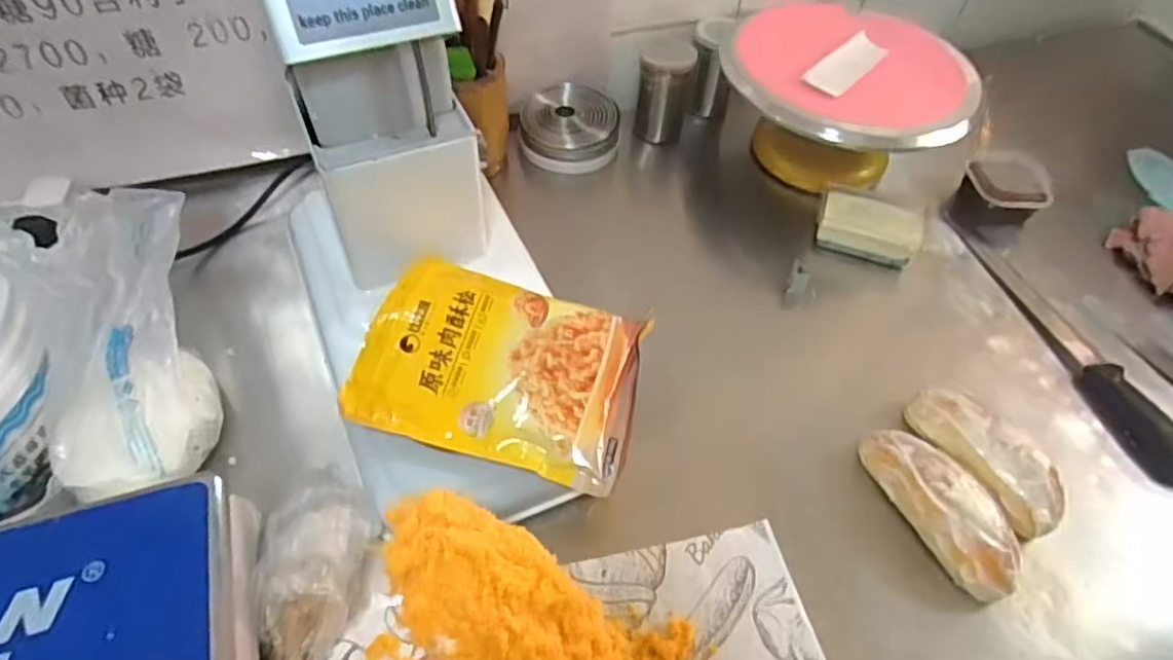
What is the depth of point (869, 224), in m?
0.76
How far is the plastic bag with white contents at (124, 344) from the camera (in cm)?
50.5
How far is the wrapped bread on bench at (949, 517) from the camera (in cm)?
56.5
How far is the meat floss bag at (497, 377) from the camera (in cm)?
57.3
